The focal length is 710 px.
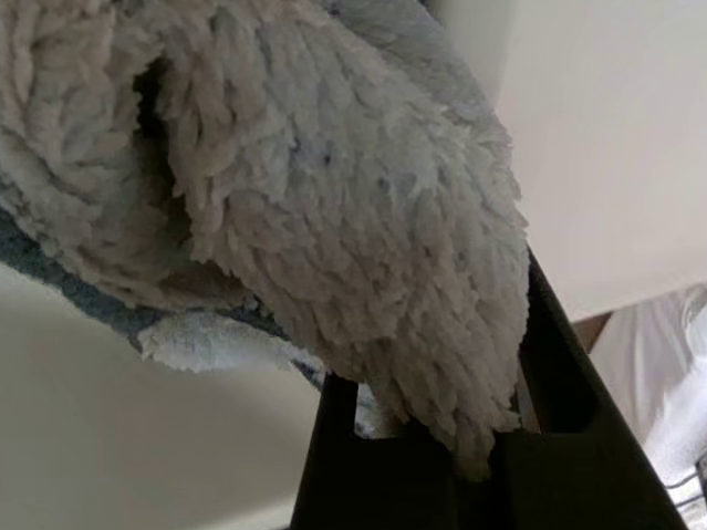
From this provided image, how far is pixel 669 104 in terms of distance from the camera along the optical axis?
0.209 m

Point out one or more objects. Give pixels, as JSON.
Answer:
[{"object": "fluffy towel", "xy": [292, 174]}]

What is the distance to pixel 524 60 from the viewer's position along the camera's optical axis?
17.7 cm

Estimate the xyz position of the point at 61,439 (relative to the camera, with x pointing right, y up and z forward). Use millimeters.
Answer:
(-90, -54, 222)

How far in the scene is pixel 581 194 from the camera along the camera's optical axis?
8.89 inches

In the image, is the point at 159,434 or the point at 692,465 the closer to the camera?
the point at 159,434

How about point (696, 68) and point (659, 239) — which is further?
point (659, 239)

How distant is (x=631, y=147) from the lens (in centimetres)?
21.7

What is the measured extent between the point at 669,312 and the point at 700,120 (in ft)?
3.636

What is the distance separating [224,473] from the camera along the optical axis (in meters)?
0.228

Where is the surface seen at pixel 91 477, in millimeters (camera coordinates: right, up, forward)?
(-80, -64, 218)

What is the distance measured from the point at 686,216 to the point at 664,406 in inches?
44.27

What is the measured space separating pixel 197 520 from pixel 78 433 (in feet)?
0.152

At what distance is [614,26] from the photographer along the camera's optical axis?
178 mm

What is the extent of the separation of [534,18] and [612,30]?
0.086 ft

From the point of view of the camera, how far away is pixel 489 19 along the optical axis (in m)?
0.164

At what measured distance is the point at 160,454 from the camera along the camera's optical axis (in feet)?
0.744

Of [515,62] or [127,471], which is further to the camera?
[127,471]
